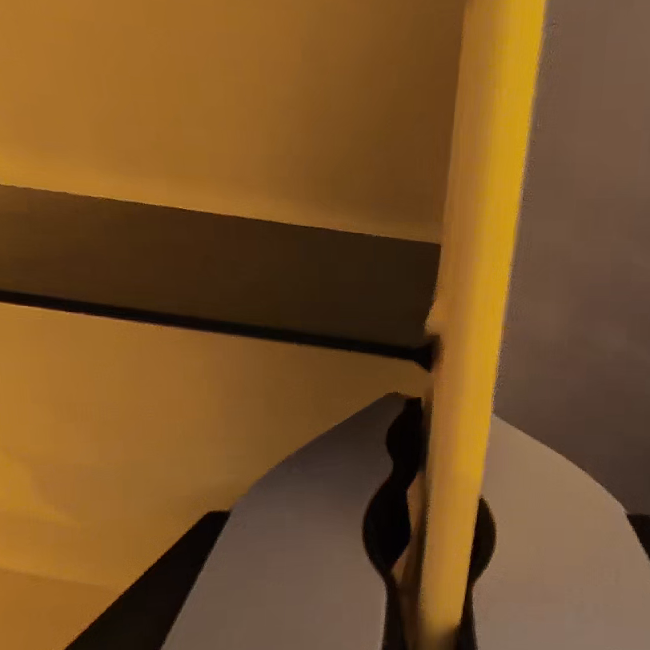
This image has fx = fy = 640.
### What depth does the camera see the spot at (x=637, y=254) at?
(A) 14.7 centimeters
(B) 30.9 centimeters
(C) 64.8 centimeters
(A) 14.7 centimeters

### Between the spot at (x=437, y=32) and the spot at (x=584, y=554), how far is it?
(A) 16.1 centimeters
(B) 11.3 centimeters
(B) 11.3 centimeters

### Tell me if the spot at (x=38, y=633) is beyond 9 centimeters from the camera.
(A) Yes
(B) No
(A) Yes

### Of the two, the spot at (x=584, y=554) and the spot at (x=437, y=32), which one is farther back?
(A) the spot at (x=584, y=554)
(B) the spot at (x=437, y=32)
(B) the spot at (x=437, y=32)

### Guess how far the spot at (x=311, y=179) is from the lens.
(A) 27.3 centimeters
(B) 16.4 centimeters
(B) 16.4 centimeters

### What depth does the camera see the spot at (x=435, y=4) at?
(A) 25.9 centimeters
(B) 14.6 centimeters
(B) 14.6 centimeters

